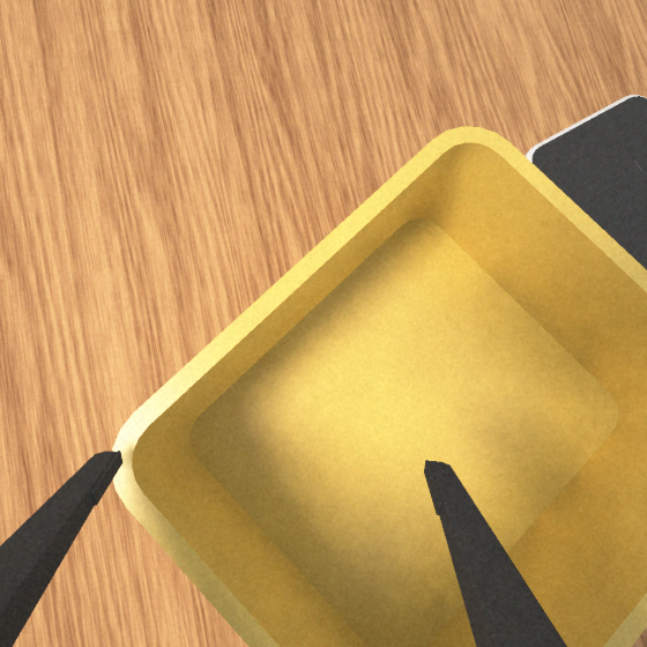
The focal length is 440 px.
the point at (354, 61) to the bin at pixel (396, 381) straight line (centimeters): 15.9
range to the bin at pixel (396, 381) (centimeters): 19.1
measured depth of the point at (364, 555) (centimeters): 18.0
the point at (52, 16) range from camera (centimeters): 21.4
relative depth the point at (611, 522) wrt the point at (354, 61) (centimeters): -6.6
